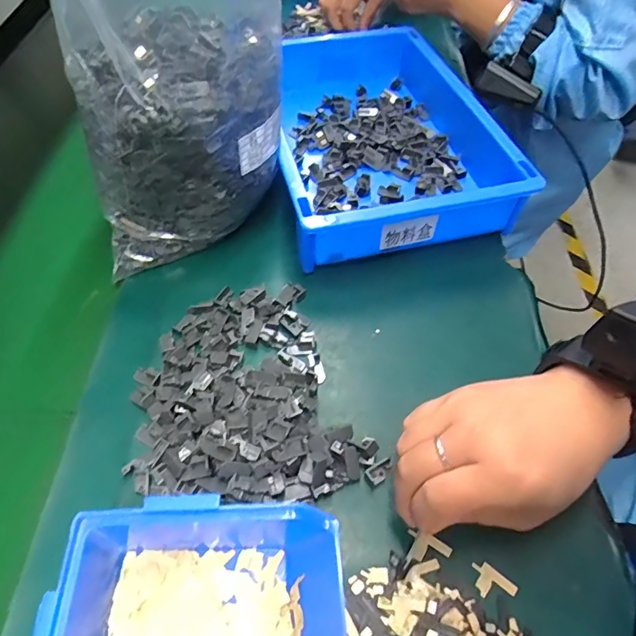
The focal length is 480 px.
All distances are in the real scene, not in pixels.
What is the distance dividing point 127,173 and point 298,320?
173 mm

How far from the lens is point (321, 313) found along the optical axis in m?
0.40

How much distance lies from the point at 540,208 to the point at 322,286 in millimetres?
548

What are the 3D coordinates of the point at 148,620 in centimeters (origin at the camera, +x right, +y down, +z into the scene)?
(-9.1, 16.3, 25.9)

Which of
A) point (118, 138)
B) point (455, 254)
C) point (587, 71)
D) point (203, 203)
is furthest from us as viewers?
point (587, 71)

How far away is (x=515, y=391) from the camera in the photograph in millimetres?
265

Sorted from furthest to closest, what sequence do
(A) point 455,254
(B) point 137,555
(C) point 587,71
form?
(C) point 587,71 → (A) point 455,254 → (B) point 137,555

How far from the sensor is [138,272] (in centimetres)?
42.8

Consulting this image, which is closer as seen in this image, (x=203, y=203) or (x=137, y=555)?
(x=137, y=555)

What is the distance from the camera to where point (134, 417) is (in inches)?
13.45

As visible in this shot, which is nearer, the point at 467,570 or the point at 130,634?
the point at 130,634

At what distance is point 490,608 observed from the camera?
0.28m

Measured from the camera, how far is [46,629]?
21.3cm

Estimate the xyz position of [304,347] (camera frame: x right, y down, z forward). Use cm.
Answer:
(-1.0, 2.3, 37.3)

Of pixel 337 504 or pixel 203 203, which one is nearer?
pixel 337 504

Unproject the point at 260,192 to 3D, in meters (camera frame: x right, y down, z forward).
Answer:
(-0.051, -0.112, 0.427)

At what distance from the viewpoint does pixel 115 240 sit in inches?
16.61

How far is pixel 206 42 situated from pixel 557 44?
37.8cm

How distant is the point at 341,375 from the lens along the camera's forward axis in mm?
370

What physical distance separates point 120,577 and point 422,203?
33.4cm

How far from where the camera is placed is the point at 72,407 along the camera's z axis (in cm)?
35.1

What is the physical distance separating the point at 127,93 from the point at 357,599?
1.135 ft

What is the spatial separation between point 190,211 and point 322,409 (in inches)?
7.60
